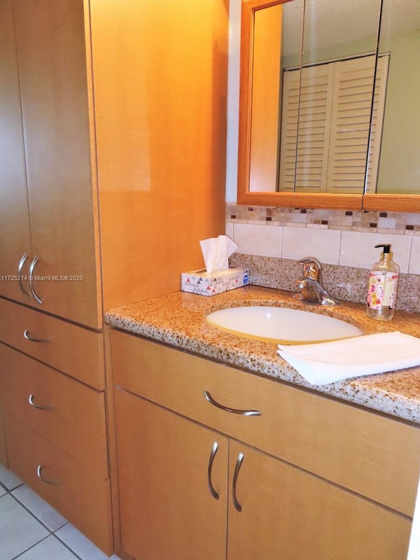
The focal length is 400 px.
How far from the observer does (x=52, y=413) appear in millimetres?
1343

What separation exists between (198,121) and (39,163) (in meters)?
0.52

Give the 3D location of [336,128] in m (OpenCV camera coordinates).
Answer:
(0.37, -0.44, 1.15)

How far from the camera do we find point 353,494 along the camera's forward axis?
75cm

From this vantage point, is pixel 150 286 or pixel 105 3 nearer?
pixel 105 3

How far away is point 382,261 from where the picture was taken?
1070 millimetres

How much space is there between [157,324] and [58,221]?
0.44 meters

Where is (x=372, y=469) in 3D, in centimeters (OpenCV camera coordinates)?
(29, 34, 71)

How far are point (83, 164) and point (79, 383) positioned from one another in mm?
646

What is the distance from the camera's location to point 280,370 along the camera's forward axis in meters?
0.79

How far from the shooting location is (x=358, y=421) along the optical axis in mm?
715

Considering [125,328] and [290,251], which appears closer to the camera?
[125,328]

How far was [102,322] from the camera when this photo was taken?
1.12m

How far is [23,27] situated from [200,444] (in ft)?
4.12

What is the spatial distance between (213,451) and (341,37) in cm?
117

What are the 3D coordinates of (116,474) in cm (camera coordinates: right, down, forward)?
(-29, 61, 123)

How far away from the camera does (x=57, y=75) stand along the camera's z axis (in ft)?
3.48

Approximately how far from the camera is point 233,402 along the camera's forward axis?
894 mm

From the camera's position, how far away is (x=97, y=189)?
41.2 inches

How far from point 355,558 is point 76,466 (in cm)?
90

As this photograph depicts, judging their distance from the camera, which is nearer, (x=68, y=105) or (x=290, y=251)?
(x=68, y=105)
